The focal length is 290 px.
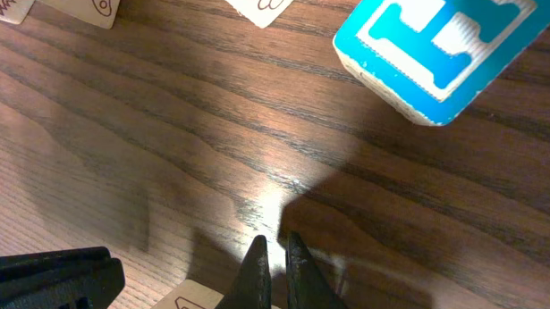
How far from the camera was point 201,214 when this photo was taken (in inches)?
4.55

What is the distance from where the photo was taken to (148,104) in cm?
11.8

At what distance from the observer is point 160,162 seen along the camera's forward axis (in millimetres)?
119

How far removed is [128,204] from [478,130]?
0.440ft

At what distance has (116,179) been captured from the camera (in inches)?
5.04

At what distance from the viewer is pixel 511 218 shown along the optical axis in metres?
0.083

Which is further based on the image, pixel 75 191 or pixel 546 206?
pixel 75 191

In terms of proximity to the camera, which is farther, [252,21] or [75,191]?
[75,191]

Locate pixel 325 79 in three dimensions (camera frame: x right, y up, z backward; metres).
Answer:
(0.017, 0.024, -0.095)

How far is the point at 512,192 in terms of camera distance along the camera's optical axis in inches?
3.24

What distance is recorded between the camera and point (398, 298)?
95mm

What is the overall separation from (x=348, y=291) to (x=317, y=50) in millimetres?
82

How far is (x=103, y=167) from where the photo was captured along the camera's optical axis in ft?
0.426

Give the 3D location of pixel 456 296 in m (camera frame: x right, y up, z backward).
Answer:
(0.056, -0.044, -0.089)

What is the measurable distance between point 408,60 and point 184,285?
11.2 cm

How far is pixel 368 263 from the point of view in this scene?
9.7 cm

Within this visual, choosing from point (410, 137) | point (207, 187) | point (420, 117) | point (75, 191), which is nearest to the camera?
point (420, 117)

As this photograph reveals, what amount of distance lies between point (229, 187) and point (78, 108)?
0.275ft

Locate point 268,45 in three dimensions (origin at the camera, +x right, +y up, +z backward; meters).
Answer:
(-0.002, 0.038, -0.100)

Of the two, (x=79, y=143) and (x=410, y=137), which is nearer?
(x=410, y=137)

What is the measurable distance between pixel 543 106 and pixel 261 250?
3.37 inches

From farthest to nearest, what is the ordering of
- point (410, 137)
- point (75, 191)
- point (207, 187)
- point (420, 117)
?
point (75, 191) > point (207, 187) > point (410, 137) > point (420, 117)

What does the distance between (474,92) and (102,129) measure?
0.447ft
